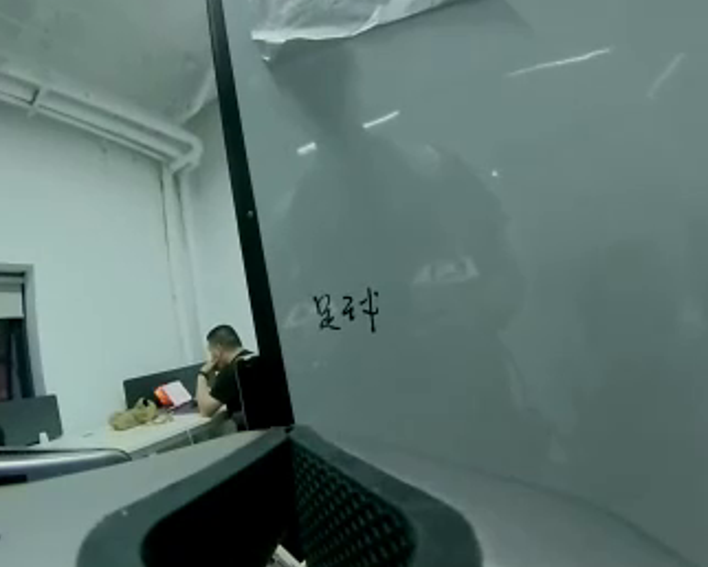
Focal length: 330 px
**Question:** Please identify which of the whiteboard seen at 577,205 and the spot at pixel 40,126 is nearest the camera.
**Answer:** the whiteboard seen at 577,205

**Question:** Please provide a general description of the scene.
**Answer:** The view shows an indoor room with pale walls and pipes running along the upper left. A glossy whiteboard bearing a few black handwritten characters fills much of the right side. In the background, a dark-haired person in a black top is at a desk with several items on it.

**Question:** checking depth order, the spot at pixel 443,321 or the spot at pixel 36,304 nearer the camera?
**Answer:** the spot at pixel 443,321

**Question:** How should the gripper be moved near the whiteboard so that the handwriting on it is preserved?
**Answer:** Keep the gripper clear of the marked area, as rubbing against it could smudge the writing.

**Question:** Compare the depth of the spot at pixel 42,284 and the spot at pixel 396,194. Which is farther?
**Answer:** the spot at pixel 42,284

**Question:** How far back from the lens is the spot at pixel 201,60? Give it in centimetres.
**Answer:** about 232.3 cm

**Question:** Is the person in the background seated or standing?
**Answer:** Seated

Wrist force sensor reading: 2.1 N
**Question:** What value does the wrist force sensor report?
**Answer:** 2.1 N

